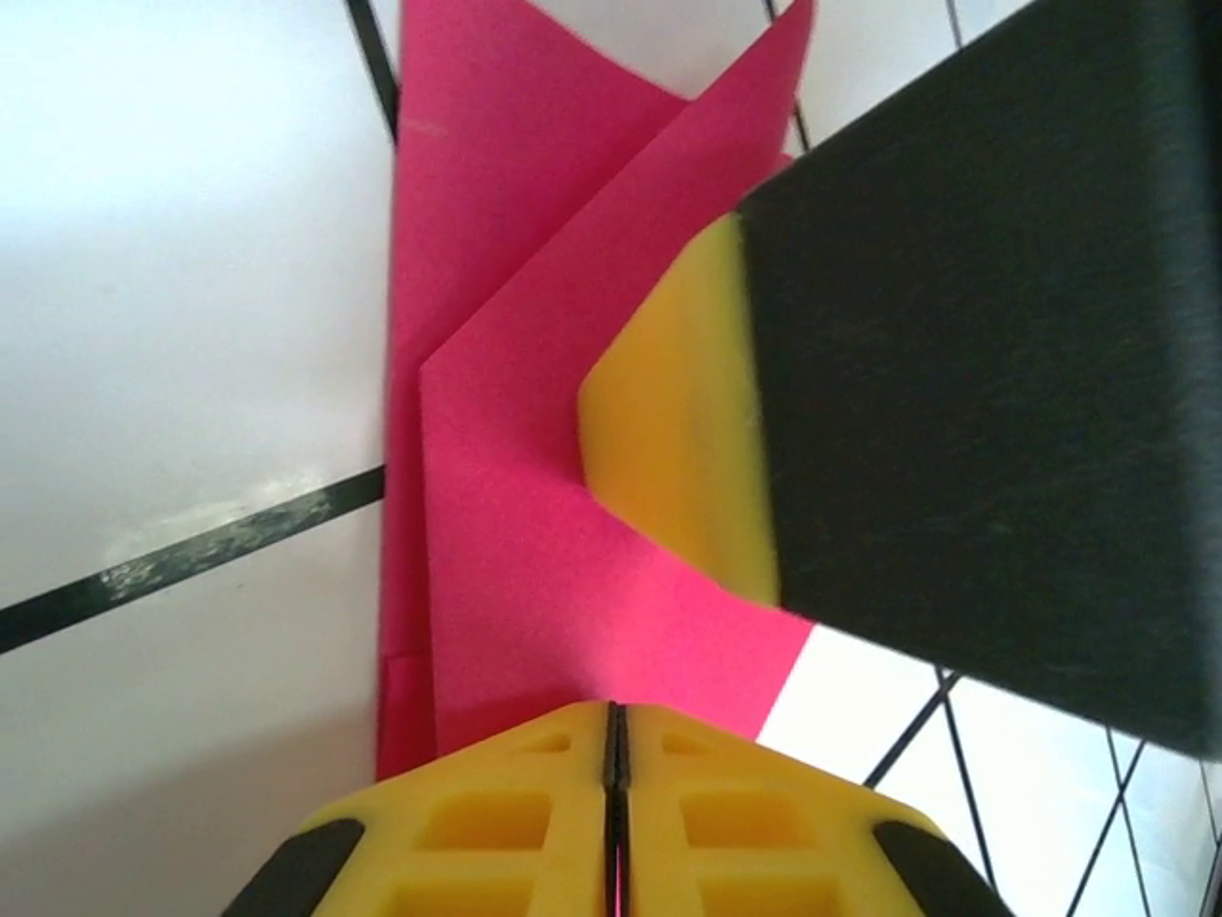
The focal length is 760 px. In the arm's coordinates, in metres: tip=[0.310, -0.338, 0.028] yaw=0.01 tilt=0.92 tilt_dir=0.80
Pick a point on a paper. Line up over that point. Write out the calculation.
Paper: pixel (558, 180)
Going straight down, the gripper lands at: (538, 718)
Offset right in the image: about 0.003 m
Offset up in the image: about 0.081 m
Image right, in the arm's axes = (cos(yaw), sin(yaw)) = (cos(0.01), sin(0.01)) = (1.000, 0.010)
Image up, in the arm's axes = (-sin(yaw), cos(yaw)) = (-0.010, 1.000)
Move = offset right * image right + offset up * image up = 0.003 * (1.000, 0.010) + 0.081 * (-0.010, 1.000) = (0.002, 0.081) m
Goal = tip + move = (0.310, -0.338) + (0.002, 0.081) = (0.312, -0.257) m
Length of the move = sqrt(0.002^2 + 0.081^2) = 0.081 m
Already lined up (within 0.02 m)? 0.081 >= 0.02, so no
